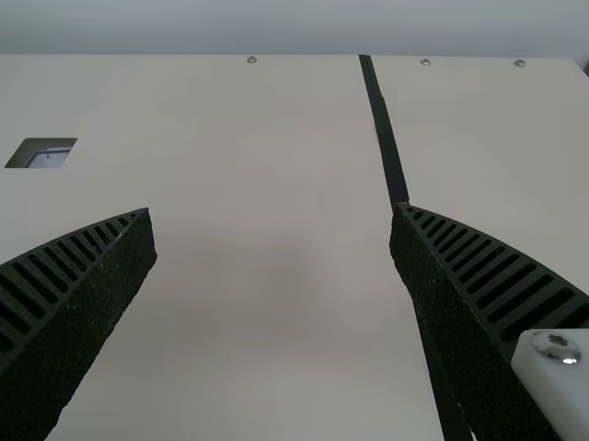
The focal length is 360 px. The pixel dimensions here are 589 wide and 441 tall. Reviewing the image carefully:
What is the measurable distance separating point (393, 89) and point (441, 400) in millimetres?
386

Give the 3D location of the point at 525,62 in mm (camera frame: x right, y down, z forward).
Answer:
(347, -237, 538)

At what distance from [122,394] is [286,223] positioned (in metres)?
0.189

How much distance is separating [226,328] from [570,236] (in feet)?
1.059

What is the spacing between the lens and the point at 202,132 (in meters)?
0.427

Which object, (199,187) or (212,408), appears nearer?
(212,408)

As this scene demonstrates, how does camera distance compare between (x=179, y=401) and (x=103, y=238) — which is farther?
(x=179, y=401)

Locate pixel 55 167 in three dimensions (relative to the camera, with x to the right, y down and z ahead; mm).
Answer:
(-261, -57, 390)

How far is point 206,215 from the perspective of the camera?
350 millimetres

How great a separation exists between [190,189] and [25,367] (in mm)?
316

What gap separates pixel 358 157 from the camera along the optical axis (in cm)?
40.1

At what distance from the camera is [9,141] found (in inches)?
16.42

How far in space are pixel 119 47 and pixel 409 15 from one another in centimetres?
47.3

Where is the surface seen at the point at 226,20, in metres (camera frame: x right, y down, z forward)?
(-0.107, -0.314, 0.564)

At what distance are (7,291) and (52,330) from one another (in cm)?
1.3

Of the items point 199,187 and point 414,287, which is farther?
point 199,187

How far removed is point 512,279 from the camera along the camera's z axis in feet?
0.253

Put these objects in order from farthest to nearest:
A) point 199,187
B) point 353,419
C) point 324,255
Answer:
point 199,187
point 324,255
point 353,419

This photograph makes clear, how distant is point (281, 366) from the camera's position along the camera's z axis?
0.264m

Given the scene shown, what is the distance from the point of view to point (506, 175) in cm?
38.6

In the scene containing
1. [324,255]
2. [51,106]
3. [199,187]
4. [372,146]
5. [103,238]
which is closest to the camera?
[103,238]

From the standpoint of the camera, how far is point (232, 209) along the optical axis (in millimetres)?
355

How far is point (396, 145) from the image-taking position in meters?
0.415
